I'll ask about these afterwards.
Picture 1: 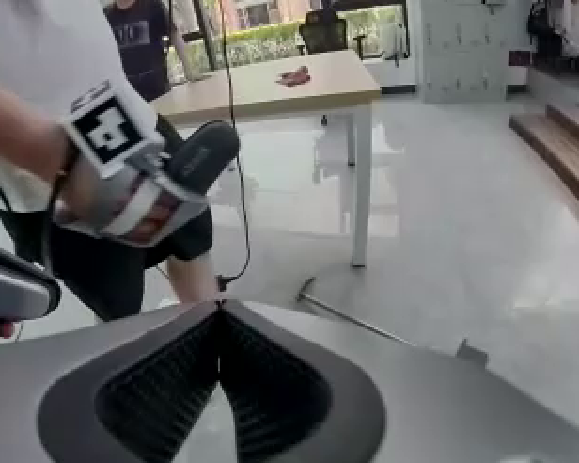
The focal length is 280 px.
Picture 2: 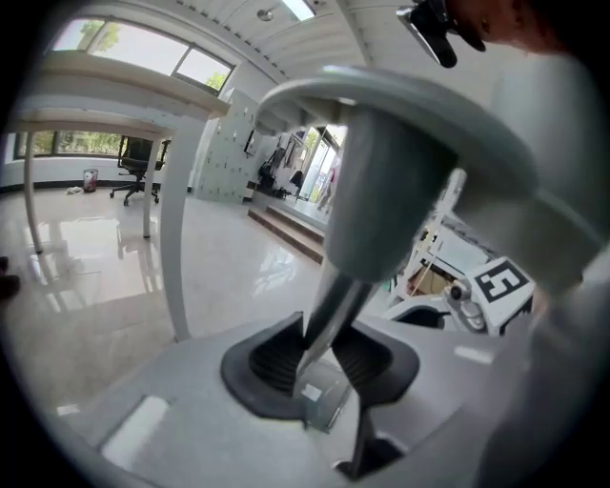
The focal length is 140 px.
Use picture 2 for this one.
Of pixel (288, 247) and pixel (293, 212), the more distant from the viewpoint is pixel (293, 212).
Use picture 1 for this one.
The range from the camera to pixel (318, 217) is 5ft.
